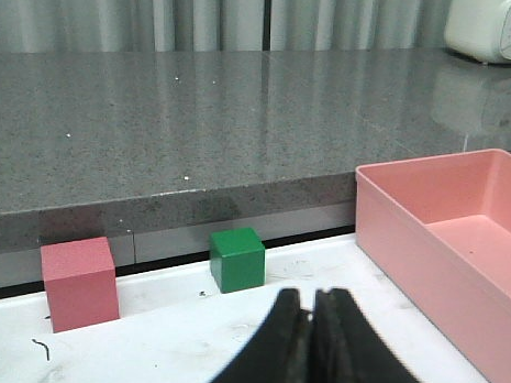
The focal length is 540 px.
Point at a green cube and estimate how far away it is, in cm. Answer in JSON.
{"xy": [236, 250], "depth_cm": 56.7}
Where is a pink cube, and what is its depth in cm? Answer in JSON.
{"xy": [78, 266], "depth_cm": 50.0}
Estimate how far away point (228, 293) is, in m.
0.578
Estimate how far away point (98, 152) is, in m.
0.642
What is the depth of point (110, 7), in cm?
104.5
